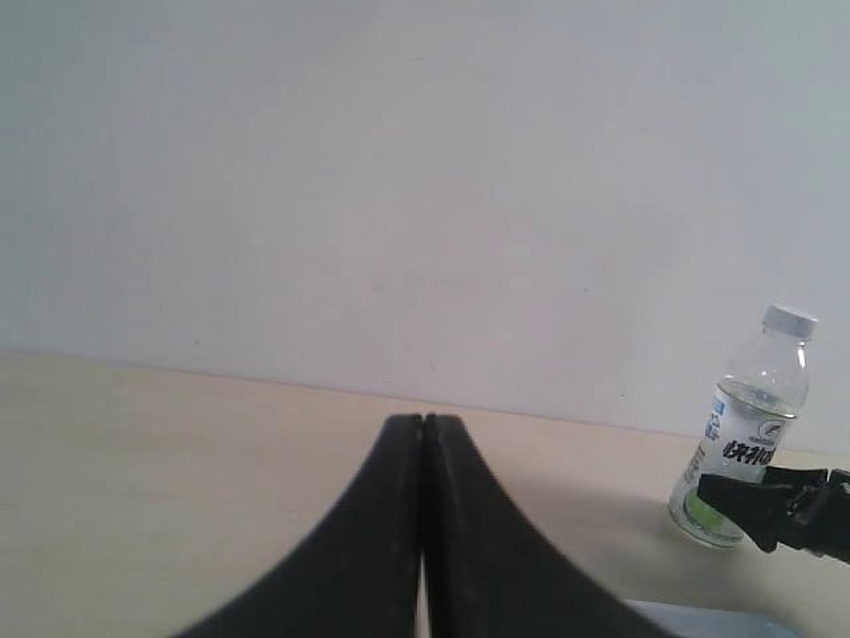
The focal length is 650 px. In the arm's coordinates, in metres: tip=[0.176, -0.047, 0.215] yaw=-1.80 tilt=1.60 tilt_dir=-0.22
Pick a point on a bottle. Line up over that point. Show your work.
Bottle: pixel (744, 439)
Spot straight below the gripper: below the picture
Gap right in the picture ≈ 0.276 m
Gap up in the picture ≈ 0.324 m
Picture right, in the arm's axes = (cos(yaw), sin(yaw)) = (cos(-1.80), sin(-1.80)) = (-0.227, -0.974)
Picture up, in the arm's axes = (-sin(yaw), cos(yaw)) = (0.974, -0.227)
Move = gap right · picture right + gap up · picture up = 0.276 · (-0.227, -0.974) + 0.324 · (0.974, -0.227) = (0.253, -0.342) m
Goal = tip + move = (0.176, -0.047) + (0.253, -0.342) = (0.429, -0.389) m
Length of the move = √(0.253² + (-0.342)²) = 0.425 m
Lined up already (within 0.02 m)? 0.425 ≥ 0.02, so no
